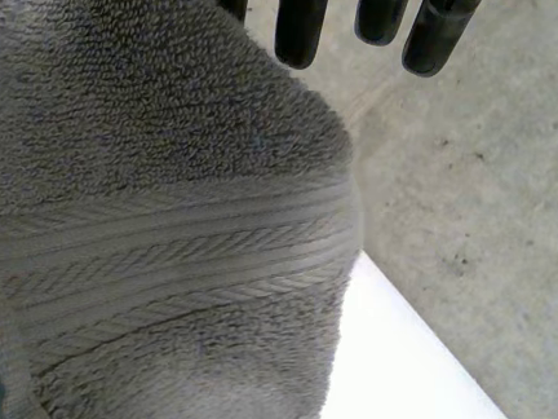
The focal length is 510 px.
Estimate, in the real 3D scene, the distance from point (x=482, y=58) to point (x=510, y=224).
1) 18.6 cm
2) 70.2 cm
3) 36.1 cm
1
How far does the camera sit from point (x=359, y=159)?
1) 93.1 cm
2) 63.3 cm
2
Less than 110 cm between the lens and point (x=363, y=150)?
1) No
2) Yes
2
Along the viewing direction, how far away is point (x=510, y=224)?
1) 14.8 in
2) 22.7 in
2
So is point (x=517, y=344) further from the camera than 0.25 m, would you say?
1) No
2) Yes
2
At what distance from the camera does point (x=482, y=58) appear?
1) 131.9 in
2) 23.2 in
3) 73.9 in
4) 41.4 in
2
